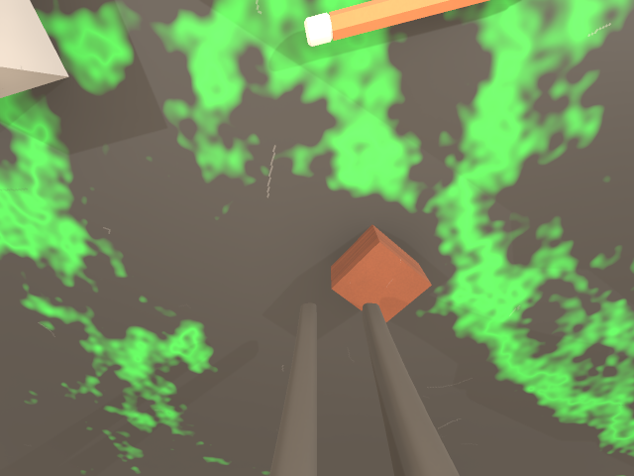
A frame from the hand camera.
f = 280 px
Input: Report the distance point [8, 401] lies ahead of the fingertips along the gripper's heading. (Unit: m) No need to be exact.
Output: 0.04 m
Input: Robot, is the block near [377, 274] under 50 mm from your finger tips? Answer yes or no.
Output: yes
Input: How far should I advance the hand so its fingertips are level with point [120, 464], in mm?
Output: 38 mm
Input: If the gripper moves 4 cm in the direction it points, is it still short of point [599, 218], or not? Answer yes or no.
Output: no
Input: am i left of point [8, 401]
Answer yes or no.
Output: no
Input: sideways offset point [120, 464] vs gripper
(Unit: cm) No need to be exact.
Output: 16 cm left
